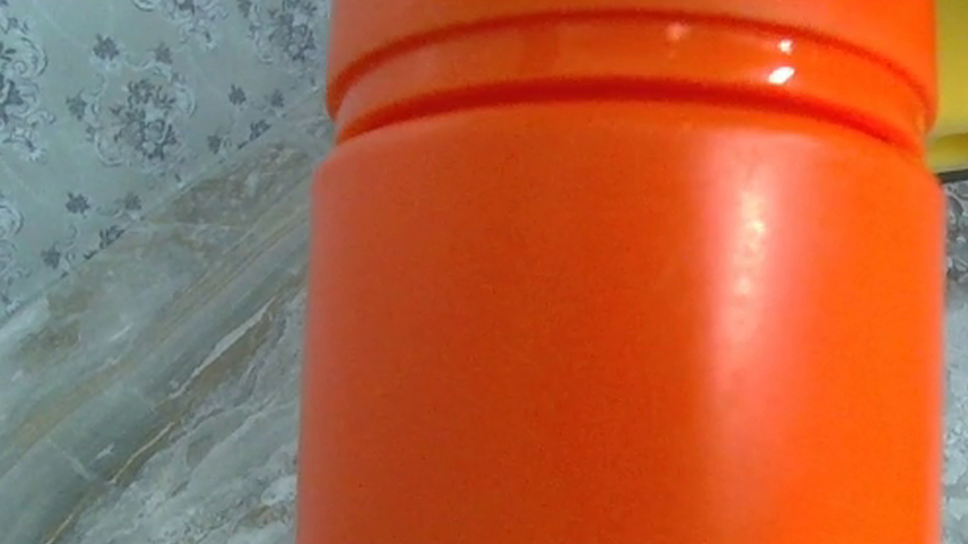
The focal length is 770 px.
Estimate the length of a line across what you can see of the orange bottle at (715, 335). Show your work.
Physical span ≈ 4.8 cm
Endpoints: (309, 328), (939, 339)
Span in the image = √((939 − 309)² + (339 − 328)²) = 630 px
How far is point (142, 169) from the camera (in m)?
0.45
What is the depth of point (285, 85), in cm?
51.3
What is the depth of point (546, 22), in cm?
5.0
